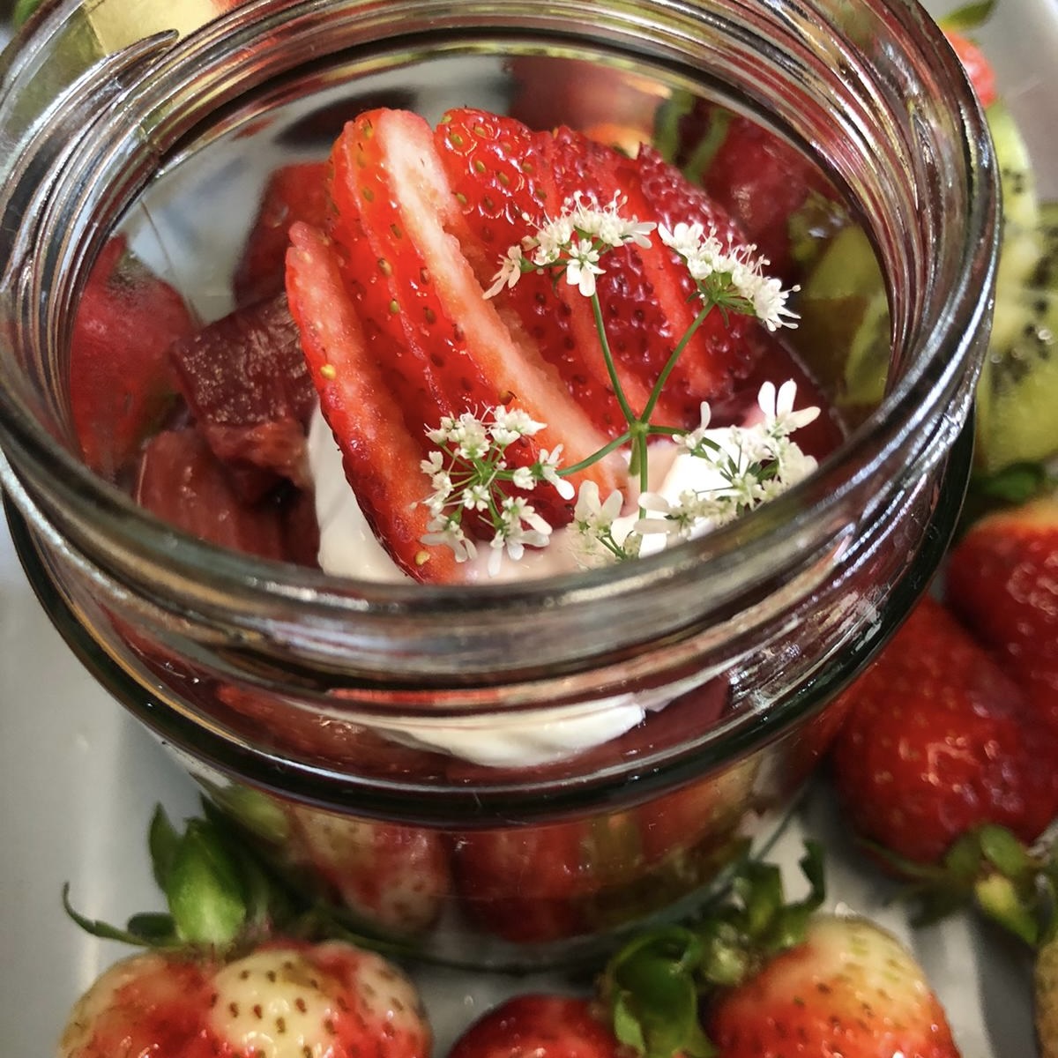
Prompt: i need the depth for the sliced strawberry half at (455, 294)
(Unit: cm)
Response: ~12.9 cm.

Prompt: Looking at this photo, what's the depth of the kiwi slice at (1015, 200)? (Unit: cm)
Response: ~17.2 cm.

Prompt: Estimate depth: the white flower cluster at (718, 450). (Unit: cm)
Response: ~12.3 cm.

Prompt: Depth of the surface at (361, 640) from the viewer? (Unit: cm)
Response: ~10.5 cm.

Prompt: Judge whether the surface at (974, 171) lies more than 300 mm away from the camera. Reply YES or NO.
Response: NO.

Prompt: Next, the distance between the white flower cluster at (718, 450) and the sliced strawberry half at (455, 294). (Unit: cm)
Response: ~2.3 cm.

